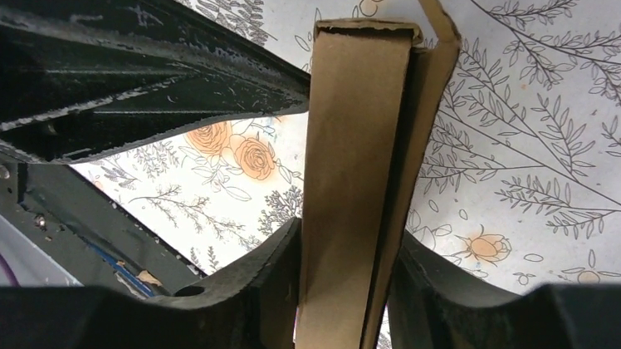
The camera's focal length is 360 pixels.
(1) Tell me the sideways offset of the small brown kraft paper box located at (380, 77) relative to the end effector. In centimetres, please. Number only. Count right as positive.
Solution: 1.0
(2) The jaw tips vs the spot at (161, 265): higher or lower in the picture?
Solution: higher
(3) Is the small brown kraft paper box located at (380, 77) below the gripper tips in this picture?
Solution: no
